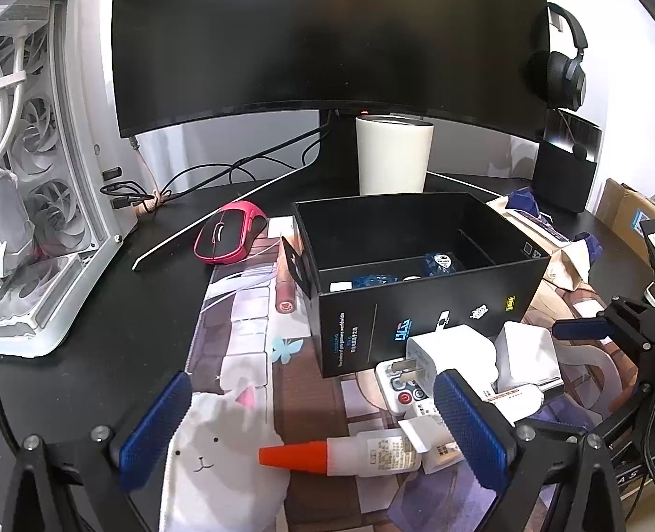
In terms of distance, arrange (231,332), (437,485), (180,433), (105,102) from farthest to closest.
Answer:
(105,102) → (231,332) → (180,433) → (437,485)

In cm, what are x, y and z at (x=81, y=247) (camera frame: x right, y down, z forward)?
(-32.9, -3.3, 28.4)

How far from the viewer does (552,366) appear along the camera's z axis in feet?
0.482

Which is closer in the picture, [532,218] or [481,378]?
[481,378]

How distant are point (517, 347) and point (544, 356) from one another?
2.5 centimetres

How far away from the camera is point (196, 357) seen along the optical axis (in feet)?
0.633

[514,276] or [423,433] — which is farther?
[514,276]

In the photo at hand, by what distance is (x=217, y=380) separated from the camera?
177 mm

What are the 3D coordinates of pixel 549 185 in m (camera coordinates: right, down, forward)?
(0.443, -0.169, 0.436)

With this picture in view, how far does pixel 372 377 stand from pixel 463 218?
18.8cm

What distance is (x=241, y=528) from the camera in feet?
0.320

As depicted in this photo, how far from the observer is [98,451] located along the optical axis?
0.045m

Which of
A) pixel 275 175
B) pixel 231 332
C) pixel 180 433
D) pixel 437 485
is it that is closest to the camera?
pixel 437 485

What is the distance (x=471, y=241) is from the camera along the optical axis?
0.262 metres

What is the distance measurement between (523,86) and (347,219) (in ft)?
1.189

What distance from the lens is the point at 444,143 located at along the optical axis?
1.752 feet

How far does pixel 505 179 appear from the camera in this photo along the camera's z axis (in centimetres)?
55.8

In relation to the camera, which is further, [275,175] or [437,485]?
[275,175]

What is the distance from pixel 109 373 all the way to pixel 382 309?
21.7 centimetres

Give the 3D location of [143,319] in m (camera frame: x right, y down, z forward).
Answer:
(-0.170, 0.047, 0.225)

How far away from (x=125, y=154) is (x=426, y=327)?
0.414 meters

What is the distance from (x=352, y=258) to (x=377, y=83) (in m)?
0.215

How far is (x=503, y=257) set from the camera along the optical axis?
0.221m
